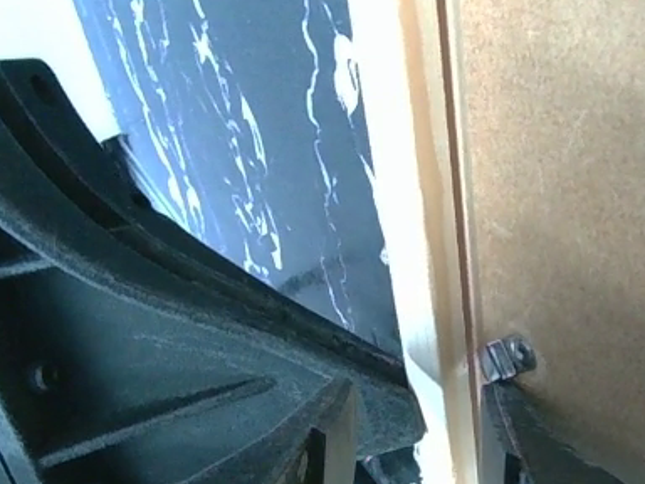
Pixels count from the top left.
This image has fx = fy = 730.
- proximity winner the spot at [415, 34] vs the spot at [89, 412]: The spot at [415, 34]
- proximity winner the spot at [301, 422] vs the spot at [229, 194]: The spot at [301, 422]
- proximity winner the spot at [20, 397] vs the spot at [289, 133]: The spot at [20, 397]
- distance from camera to the spot at [42, 313]: 6.3 inches
- spatial distance the spot at [89, 412] to the spot at [229, 194]: 7.0 inches
